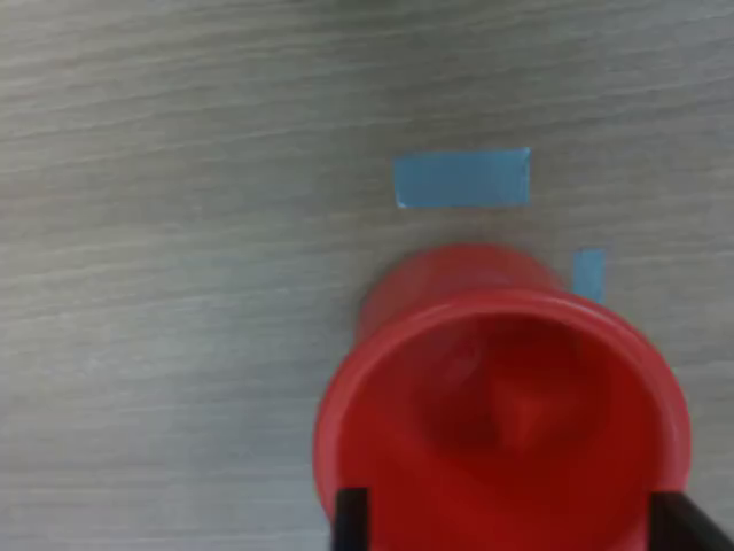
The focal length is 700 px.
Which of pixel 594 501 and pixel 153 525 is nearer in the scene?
pixel 594 501

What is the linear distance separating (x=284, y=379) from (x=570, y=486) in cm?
10.4

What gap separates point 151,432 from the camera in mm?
264

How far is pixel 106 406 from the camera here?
26.1 centimetres

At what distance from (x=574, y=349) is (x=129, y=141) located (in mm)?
161

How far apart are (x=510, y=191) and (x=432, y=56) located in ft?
0.163

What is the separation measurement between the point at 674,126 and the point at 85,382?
0.722 ft

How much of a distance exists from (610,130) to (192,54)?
0.133m

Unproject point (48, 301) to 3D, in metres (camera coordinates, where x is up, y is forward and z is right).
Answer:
(-0.008, 0.248, -0.111)

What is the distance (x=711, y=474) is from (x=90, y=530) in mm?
240

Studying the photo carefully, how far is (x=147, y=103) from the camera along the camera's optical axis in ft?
0.736

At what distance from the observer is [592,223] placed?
0.234 m

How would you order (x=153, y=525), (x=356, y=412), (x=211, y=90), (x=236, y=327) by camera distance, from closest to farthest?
(x=356, y=412) < (x=211, y=90) < (x=236, y=327) < (x=153, y=525)

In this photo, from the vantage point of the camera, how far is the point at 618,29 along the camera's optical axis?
214 millimetres

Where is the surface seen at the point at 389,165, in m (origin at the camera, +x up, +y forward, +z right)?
(0.037, 0.229, 0.008)

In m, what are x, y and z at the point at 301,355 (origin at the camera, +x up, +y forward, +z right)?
(-0.028, 0.252, -0.023)

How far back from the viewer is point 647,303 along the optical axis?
0.797ft

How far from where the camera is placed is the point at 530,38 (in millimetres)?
215

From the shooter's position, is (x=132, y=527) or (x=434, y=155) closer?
(x=434, y=155)

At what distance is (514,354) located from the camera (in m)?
0.241

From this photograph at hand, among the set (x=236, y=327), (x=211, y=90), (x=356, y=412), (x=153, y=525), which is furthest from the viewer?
(x=153, y=525)

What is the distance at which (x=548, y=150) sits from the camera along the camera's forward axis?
0.742 ft

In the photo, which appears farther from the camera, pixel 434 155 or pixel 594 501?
pixel 434 155
